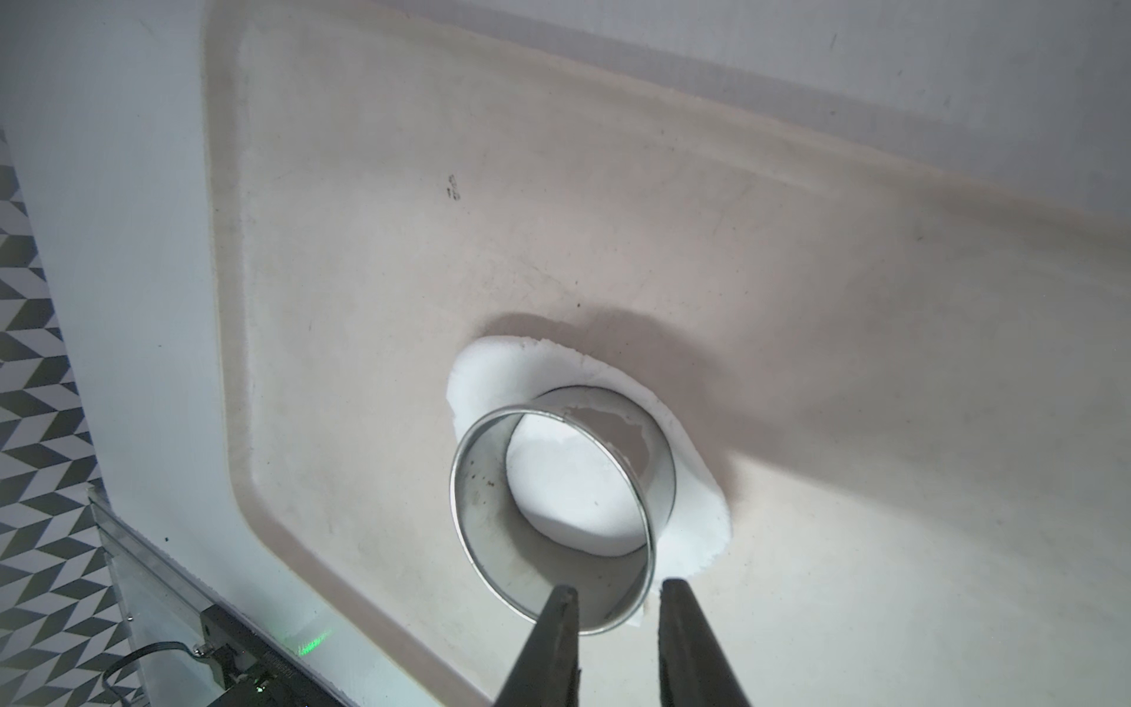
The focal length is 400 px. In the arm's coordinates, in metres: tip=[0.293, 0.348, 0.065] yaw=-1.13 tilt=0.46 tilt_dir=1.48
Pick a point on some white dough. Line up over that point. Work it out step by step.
White dough: at (575, 499)
Going straight down, the gripper lands at: (636, 521)
Gap right in the image ~ -0.027 m
Gap up in the image ~ -0.007 m, after correcting for the viewing angle (in raw pixels, the point is above the landing spot)
Image right, in the arm's axes = (cos(yaw), sin(yaw)) = (cos(-1.13), sin(-1.13)) = (0.427, -0.904)
Image up, in the arm's axes = (-sin(yaw), cos(yaw)) = (0.904, 0.427)
Move = gap right * image right + gap up * image up = -0.027 * (0.427, -0.904) + (-0.007) * (0.904, 0.427) = (-0.018, 0.021) m
Goal = tip + move = (0.293, 0.348) + (-0.018, 0.021) = (0.275, 0.369) m
Length of the move = sqrt((-0.018)**2 + 0.021**2) = 0.028 m
Already lined up (within 0.02 m)? 0.028 >= 0.02, so no
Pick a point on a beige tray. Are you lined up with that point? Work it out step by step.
Beige tray: at (873, 322)
Going straight down, the gripper lands at: (636, 521)
Gap right in the image ~ 0.055 m
Gap up in the image ~ 0.058 m
Image right, in the arm's axes = (cos(yaw), sin(yaw)) = (cos(-1.13), sin(-1.13)) = (0.427, -0.904)
Image up, in the arm's axes = (-sin(yaw), cos(yaw)) = (0.904, 0.427)
Move = gap right * image right + gap up * image up = 0.055 * (0.427, -0.904) + 0.058 * (0.904, 0.427) = (0.076, -0.025) m
Goal = tip + move = (0.293, 0.348) + (0.076, -0.025) = (0.369, 0.323) m
Length of the move = sqrt(0.076**2 + (-0.025)**2) = 0.080 m
Lined up (within 0.02 m)? 0.080 >= 0.02, so no
